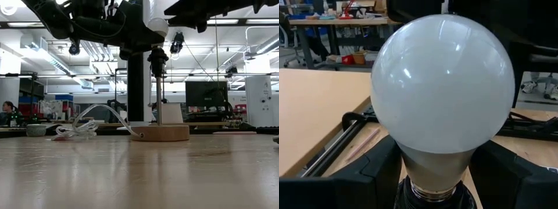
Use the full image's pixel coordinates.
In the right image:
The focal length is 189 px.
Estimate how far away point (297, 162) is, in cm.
42.2
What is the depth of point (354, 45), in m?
2.59
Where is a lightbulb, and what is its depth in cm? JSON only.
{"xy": [441, 87], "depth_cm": 6.3}
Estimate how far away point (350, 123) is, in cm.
55.7
